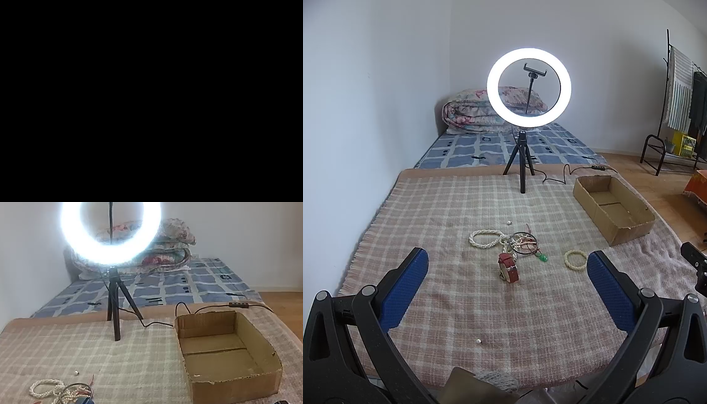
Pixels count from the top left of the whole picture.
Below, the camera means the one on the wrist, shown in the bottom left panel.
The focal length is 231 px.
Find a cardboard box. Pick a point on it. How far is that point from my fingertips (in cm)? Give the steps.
Where the fingertips would meet: pixel (182, 397), depth ≈ 12.9 cm
Cardboard box: pixel (229, 360), depth ≈ 49.5 cm
Ahead = object depth - fingertip depth = 49.5 - 12.9 = 36.6 cm
Right of the fingertips ≈ 10.6 cm
Down from the fingertips ≈ 2.2 cm
Straight-line distance = √(ahead² + right² + down²) = √(36.6² + 10.6² + 2.2²) = 38.2 cm
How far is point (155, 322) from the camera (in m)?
0.700
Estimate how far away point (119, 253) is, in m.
0.566
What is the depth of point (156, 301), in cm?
91.1
